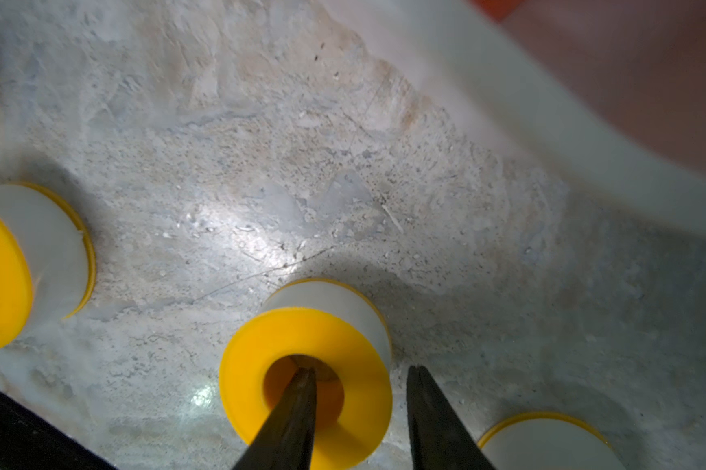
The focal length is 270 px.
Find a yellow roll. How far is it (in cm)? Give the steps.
Position in the image: (319, 326)
Edges: (233, 336), (391, 407)
Apparent size = √((391 - 233)² + (407 - 336)²) = 173 px
Actual size ≈ 5.3 cm
Depth = focal length · actual size / apparent size = 270 · 5.3 / 173 = 8.3 cm
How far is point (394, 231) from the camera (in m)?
0.100
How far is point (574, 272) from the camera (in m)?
0.096
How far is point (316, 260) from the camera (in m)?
0.105
